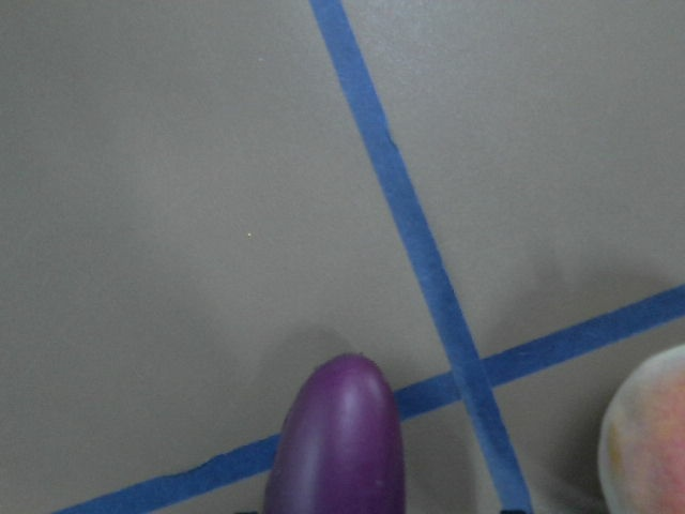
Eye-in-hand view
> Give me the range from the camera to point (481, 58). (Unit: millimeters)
About 164 millimeters from the camera.
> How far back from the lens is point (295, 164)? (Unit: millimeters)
About 162 millimeters from the camera.
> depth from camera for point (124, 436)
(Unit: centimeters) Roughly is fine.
Depth: 16 centimeters.
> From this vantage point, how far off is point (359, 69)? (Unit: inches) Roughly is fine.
Around 6 inches.
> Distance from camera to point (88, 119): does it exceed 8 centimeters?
Yep.
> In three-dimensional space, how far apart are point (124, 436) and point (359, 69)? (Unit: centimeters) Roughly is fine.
~14 centimeters
